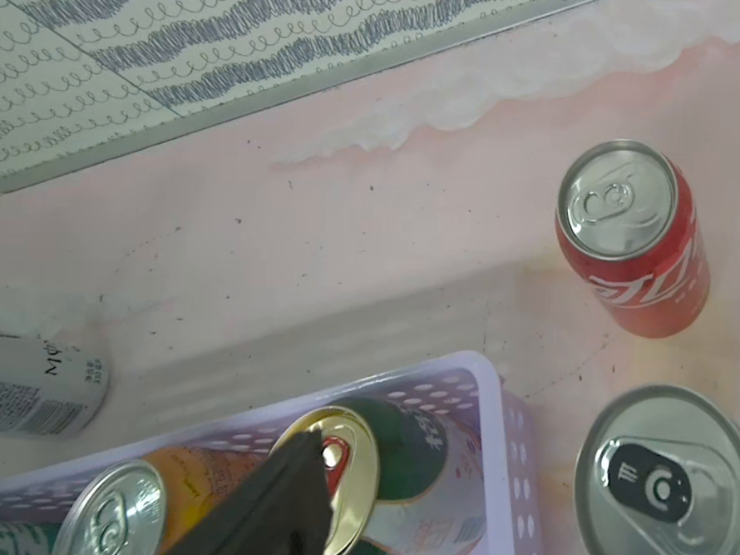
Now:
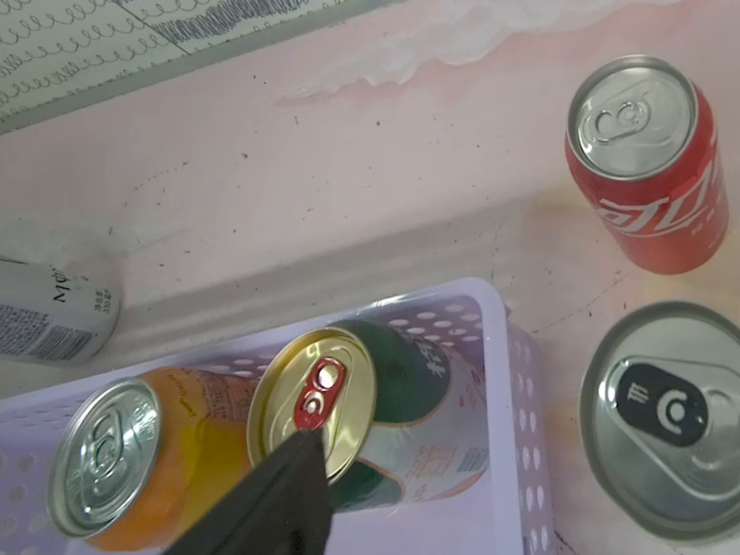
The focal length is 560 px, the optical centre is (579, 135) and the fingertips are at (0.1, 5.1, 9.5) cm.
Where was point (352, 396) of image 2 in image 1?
[355, 475]
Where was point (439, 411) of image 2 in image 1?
[437, 484]
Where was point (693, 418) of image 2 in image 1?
[677, 497]
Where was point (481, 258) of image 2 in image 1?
[473, 323]
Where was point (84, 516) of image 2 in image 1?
out of view
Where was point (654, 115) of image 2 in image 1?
[638, 196]
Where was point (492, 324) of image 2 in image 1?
[488, 397]
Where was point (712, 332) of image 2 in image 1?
[694, 412]
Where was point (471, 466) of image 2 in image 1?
[468, 535]
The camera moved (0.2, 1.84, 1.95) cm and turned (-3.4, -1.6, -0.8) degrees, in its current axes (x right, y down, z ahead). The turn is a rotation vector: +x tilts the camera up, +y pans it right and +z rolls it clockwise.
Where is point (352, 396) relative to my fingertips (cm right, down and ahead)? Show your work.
Same point in image 1: (355, 475)
Lens distortion: small, but non-square pixels can throw off triangulation
Depth by eye ≈ 20.6 cm
Right of the camera ≈ -8.4 cm
Down from the camera ≈ 8.9 cm
Offset = (right, down, depth) - fingertips = (-8.4, 8.9, 20.6) - (0.1, 5.1, 9.5) = (-8.5, 3.8, 11.1) cm
Would the fingertips close on that exact spot? no
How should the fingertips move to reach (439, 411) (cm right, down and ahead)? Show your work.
Same point in image 1: (437, 484)
Lens distortion: small, but non-square pixels can throw off triangulation
Depth by eye ≈ 23.2 cm
Right of the camera ≈ -5.8 cm
Down from the camera ≈ 10.7 cm
Offset = (right, down, depth) - fingertips = (-5.8, 10.7, 23.2) - (0.1, 5.1, 9.5) = (-5.9, 5.6, 13.7) cm
Would the fingertips close on that exact spot? no
